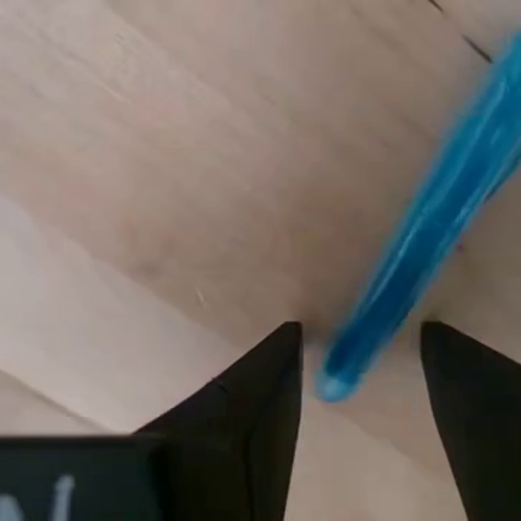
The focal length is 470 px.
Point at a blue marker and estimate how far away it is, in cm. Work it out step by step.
Position in the image: (500, 128)
Opposite edges: (420, 188), (470, 221)
Apparent span = √((470 - 420)² + (221 - 188)²) = 60 px
Real span ≈ 1.2 cm
Distance = focal length × real span / apparent span = 470 × 1.2 / 60 = 9.4 cm
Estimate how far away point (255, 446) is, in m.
0.061
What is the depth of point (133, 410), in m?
0.124
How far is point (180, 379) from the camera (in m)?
0.119
